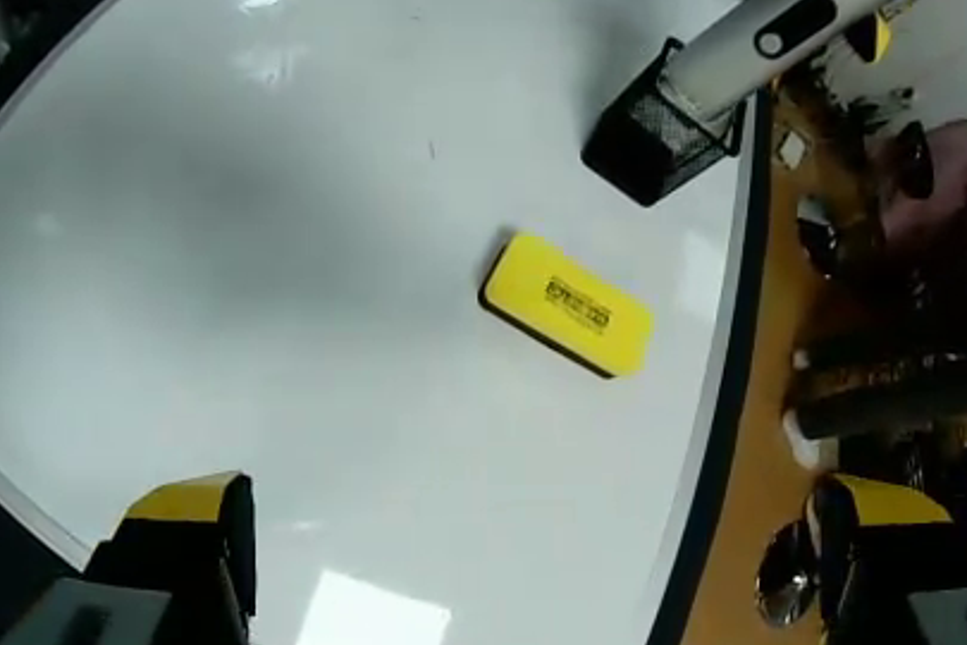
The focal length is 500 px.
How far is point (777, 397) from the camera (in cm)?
148.3
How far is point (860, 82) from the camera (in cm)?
225.1
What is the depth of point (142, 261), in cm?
22.5
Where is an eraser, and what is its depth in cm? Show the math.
Position in the image: (567, 304)
Opposite edges: (495, 261), (646, 353)
Apparent span = √((646 − 495)² + (353 − 261)²) = 177 px
Actual span ≈ 11.3 cm
Distance = focal length × actual span / apparent span = 500 × 11.3 / 177 = 31.9 cm
